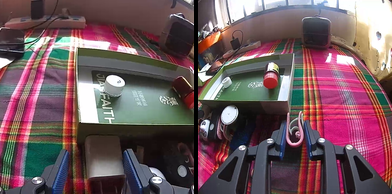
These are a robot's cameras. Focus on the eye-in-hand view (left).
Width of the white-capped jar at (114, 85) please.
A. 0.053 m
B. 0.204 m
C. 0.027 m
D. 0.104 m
C. 0.027 m
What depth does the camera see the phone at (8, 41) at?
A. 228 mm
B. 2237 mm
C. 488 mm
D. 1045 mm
A. 228 mm
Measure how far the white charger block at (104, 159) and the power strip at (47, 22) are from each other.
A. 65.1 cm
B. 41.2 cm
B. 41.2 cm
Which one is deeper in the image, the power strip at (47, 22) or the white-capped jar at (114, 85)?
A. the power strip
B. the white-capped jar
A. the power strip
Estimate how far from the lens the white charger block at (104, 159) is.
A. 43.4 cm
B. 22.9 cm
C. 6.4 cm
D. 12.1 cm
D. 12.1 cm
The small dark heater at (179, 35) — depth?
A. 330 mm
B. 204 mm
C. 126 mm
A. 330 mm
